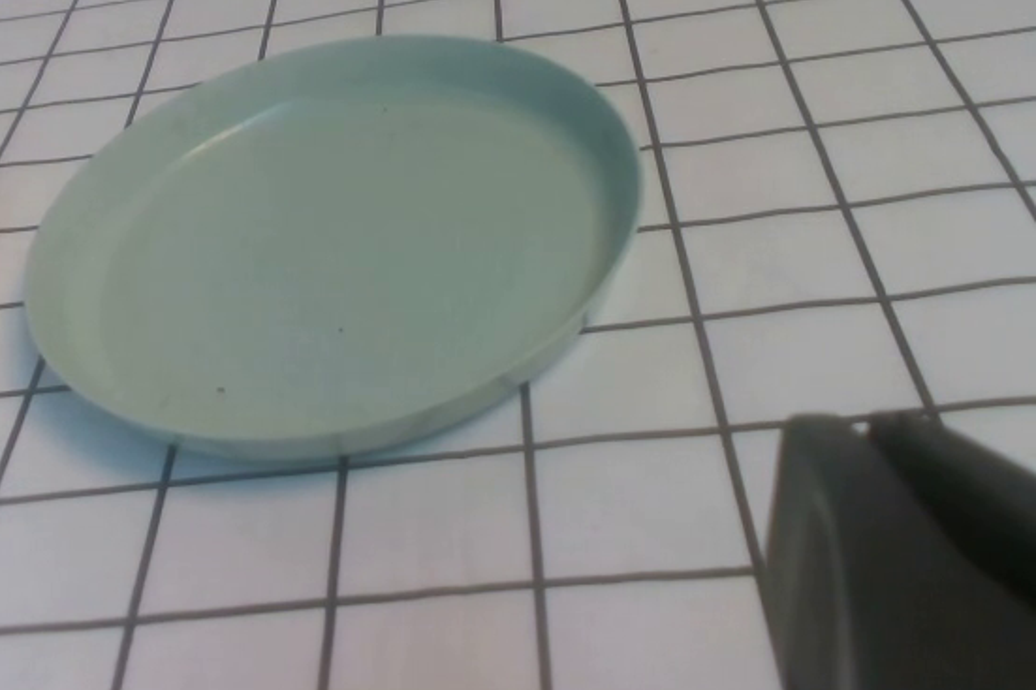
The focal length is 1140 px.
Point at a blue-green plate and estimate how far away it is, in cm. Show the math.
Pixel: (348, 239)
Endpoints: (32, 326), (638, 174)
Apparent size = √((638 - 32)² + (326 - 174)²) = 625 px
Physical size ≈ 19.5 cm
Distance = focal length · physical size / apparent size = 1140 · 19.5 / 625 = 35.6 cm
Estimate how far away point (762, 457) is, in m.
0.296
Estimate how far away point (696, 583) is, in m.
0.271
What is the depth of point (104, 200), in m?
0.403
